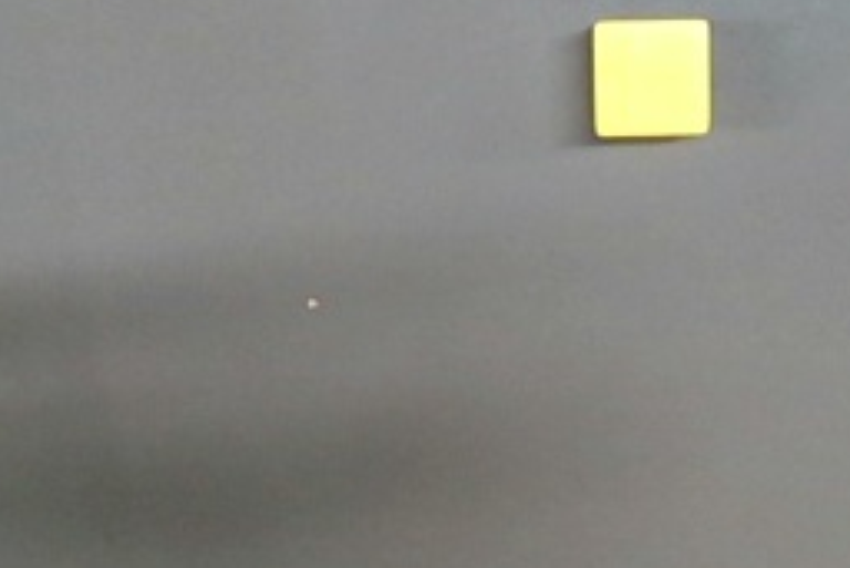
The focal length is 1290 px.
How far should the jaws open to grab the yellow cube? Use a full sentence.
Edge to edge, the yellow cube spans 1.9 in.

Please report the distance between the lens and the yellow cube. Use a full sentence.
In camera coordinates, the yellow cube has a depth of 22.0 in.

